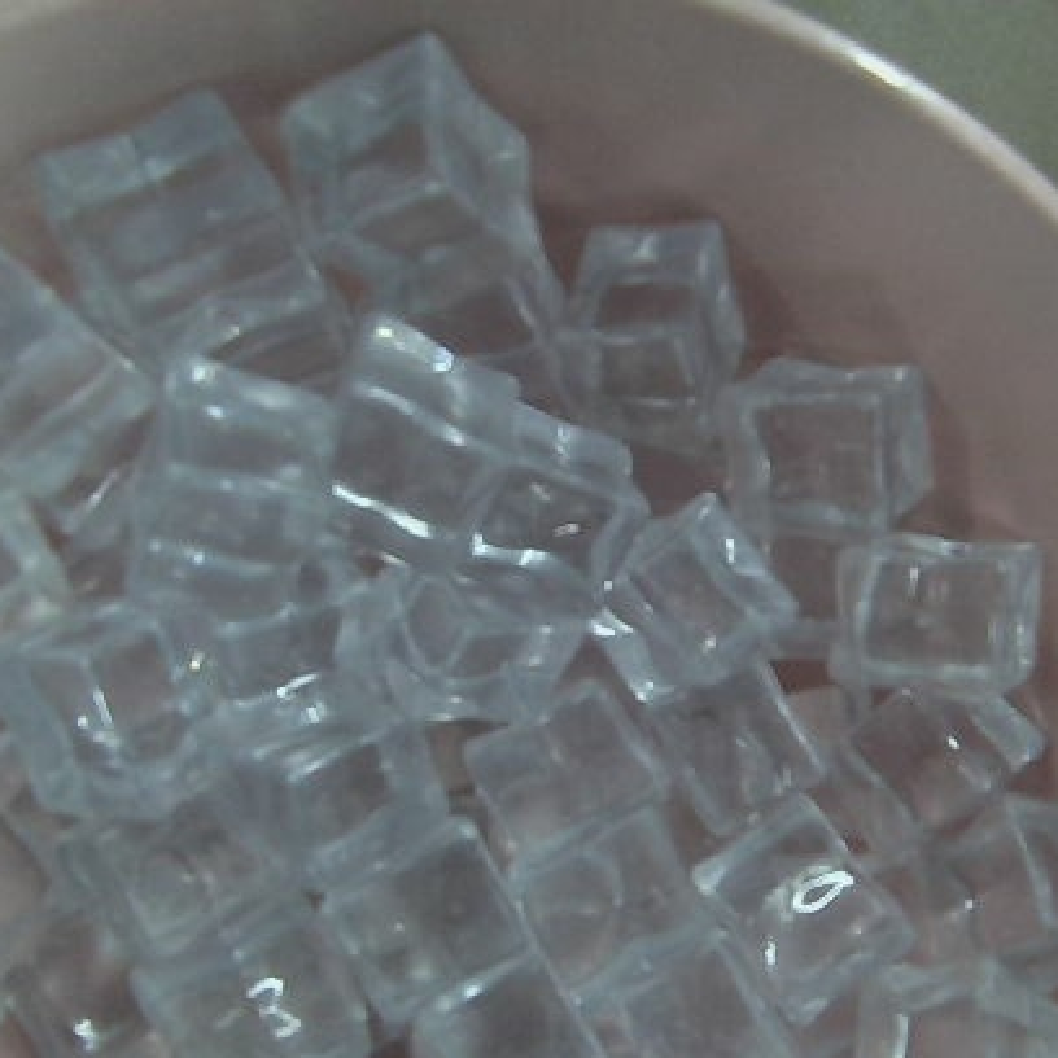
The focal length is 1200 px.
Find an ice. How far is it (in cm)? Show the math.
Location: (937, 610)
Endpoints: (842, 606), (1036, 620)
Size in the image = √((1036 − 842)² + (620 − 606)²) = 195 px
Physical size ≈ 2.8 cm
Depth = focal length × physical size ÷ size in the image = 1200 × 2.8 ÷ 195 = 17.2 cm
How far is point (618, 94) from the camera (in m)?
0.15
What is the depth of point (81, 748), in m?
0.15
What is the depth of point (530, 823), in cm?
17.5
